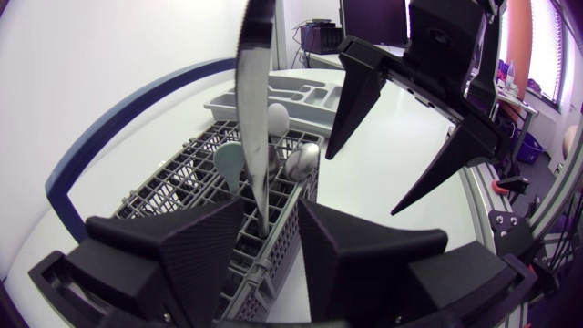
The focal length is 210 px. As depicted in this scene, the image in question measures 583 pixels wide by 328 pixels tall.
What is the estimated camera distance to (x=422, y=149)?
38.1cm

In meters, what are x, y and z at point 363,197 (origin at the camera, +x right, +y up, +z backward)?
(0.124, -0.075, -0.298)

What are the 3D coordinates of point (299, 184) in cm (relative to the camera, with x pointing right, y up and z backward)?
(1.3, -2.9, -16.7)

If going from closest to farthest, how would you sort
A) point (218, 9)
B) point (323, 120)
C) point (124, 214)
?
point (124, 214) → point (323, 120) → point (218, 9)

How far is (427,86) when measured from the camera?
0.118 m

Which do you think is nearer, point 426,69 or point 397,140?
point 426,69

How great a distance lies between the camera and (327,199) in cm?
30.1

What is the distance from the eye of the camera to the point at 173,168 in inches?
7.87

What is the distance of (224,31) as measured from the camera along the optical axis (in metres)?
0.870

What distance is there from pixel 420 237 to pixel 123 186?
0.486 metres

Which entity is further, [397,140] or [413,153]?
[397,140]

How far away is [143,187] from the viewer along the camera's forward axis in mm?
168

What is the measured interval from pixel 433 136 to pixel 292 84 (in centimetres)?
46.3

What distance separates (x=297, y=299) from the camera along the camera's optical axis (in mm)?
182

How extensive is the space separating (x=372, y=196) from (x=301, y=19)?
6.473 feet

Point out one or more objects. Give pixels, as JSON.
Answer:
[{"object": "knife", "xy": [250, 91]}]

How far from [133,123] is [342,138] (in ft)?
2.225

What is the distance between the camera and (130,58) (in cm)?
48.2
